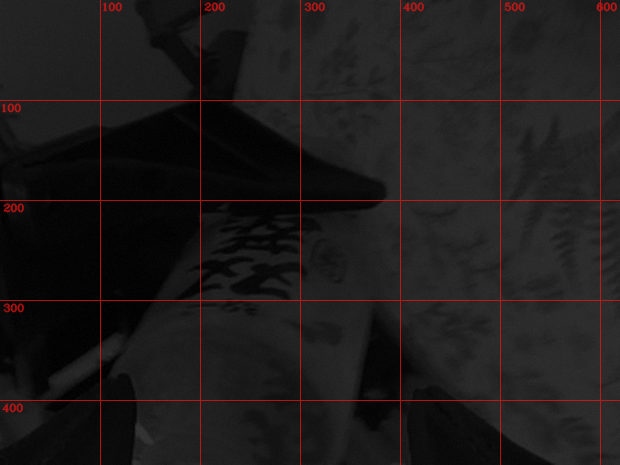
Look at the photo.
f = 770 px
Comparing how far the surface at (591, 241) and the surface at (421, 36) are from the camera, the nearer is the surface at (591, 241).
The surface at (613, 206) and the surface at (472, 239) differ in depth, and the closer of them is the surface at (613, 206).
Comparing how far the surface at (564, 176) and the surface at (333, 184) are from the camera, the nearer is the surface at (333, 184).
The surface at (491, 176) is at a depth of 18.5 in.
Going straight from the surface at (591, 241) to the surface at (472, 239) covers 3.5 in.
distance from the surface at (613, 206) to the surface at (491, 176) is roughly 3.5 in
